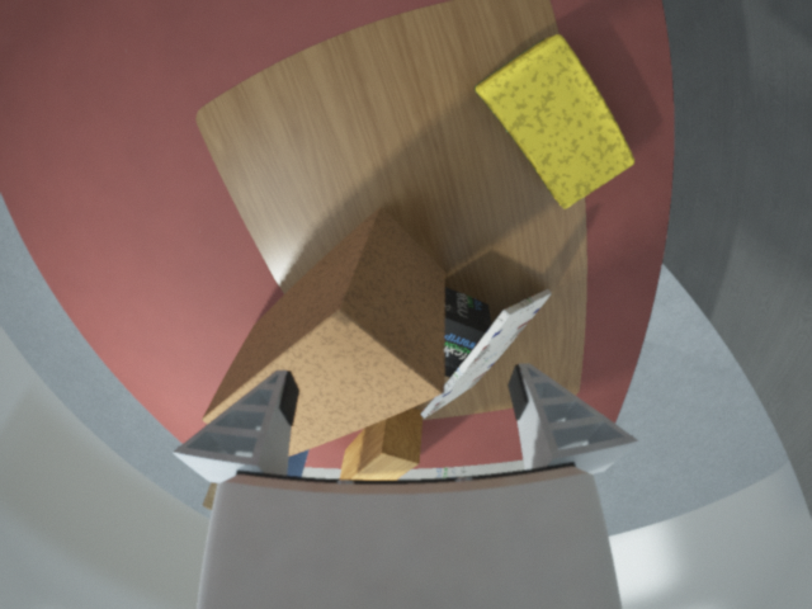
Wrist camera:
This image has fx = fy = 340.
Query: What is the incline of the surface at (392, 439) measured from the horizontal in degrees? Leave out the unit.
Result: 90
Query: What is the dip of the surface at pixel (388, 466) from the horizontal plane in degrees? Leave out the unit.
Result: 0
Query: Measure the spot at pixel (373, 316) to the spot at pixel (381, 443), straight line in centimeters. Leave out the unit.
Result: 21
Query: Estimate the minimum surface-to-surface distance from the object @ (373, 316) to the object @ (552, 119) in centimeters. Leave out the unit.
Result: 10
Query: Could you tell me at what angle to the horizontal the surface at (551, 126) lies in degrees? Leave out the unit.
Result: 0
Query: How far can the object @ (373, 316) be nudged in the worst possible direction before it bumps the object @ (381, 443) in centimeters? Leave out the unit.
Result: 9
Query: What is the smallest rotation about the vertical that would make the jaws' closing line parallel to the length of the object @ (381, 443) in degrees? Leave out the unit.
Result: 62
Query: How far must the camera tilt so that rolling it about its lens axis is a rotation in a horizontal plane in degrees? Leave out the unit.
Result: 38
